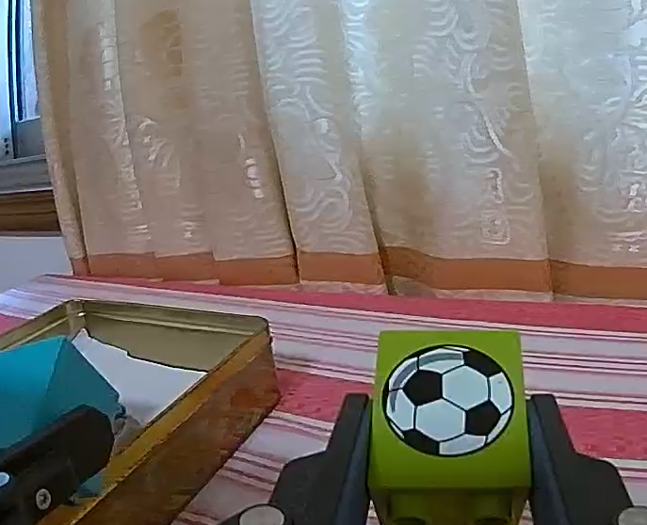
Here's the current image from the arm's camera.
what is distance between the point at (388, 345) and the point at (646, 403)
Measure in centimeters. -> 25.9 cm
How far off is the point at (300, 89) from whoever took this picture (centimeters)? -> 49.3 cm
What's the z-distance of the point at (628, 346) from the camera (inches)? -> 14.8 in
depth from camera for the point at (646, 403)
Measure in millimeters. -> 301 mm
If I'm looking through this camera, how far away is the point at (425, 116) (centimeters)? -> 47.9 cm
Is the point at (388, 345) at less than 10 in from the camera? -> Yes
